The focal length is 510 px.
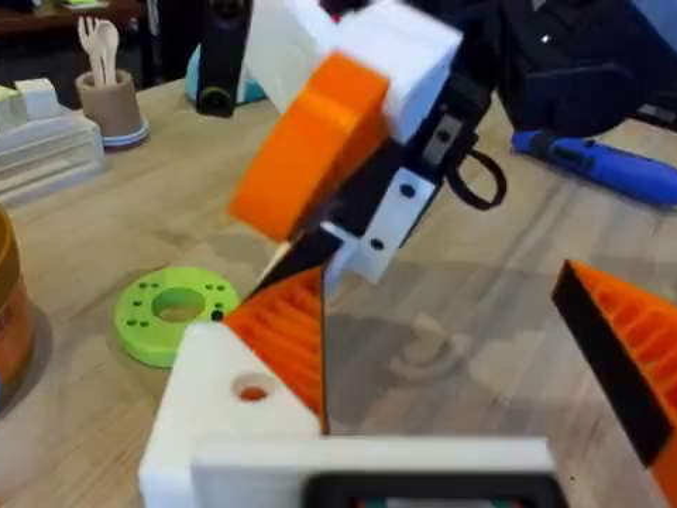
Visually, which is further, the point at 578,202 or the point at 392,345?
the point at 578,202

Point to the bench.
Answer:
[488,352]

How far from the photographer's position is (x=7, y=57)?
8.146 ft

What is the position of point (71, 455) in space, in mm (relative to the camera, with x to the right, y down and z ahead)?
(-154, 116, 288)

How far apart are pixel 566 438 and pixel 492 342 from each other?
0.09 m

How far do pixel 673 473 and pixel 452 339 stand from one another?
29.2cm

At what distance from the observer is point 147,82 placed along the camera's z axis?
8.711 ft

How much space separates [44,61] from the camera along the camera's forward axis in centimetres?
255.8

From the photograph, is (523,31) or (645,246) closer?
(523,31)

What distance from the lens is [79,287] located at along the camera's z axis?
1.292 feet

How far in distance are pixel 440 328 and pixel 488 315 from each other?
4.7 cm

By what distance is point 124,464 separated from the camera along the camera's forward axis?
287 millimetres

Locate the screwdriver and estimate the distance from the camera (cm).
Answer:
[602, 161], 61.4 cm

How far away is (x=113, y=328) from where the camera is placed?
366 millimetres

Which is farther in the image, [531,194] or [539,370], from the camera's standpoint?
[531,194]

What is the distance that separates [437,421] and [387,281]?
0.454ft

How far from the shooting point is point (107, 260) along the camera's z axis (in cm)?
42.3

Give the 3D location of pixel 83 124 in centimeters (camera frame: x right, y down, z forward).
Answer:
(-25.4, -12.9, 50.2)

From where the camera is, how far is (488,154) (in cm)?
66.9
